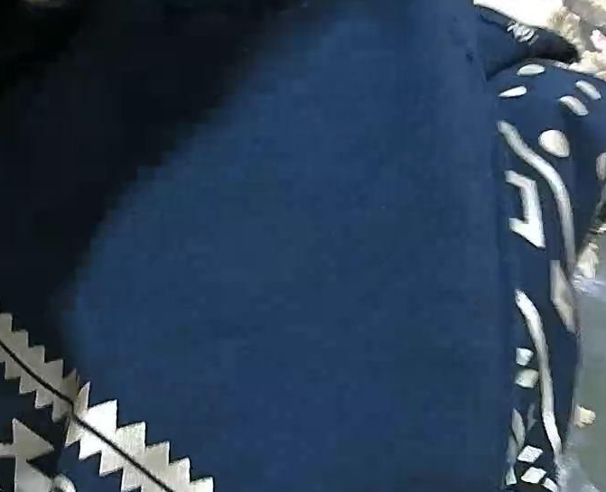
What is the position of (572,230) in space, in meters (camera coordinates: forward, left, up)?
(0.128, -0.068, 0.006)

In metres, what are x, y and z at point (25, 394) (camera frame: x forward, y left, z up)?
(0.101, 0.057, -0.029)

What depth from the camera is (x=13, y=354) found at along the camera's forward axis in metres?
0.104

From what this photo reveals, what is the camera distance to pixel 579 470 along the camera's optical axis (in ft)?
0.392

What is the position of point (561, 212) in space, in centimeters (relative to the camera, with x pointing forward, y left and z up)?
(12.5, -6.3, 1.0)

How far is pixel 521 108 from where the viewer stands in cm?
13.4

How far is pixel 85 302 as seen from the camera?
10.9 centimetres

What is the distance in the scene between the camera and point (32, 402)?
0.331 feet

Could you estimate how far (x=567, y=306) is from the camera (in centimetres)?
12.0

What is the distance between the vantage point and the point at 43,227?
11.4cm

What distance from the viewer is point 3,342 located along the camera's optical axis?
105mm

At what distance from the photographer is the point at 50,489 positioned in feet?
0.307
